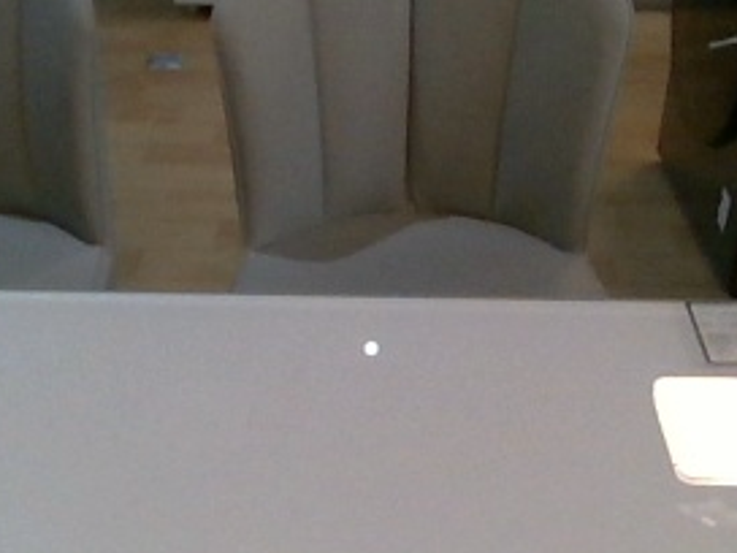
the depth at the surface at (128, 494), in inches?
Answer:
24.2 inches
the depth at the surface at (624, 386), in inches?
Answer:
27.7 inches
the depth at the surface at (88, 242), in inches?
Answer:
53.1 inches
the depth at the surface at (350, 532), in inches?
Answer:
23.3 inches
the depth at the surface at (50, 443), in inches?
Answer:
25.6 inches
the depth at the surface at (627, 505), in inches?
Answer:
24.1 inches
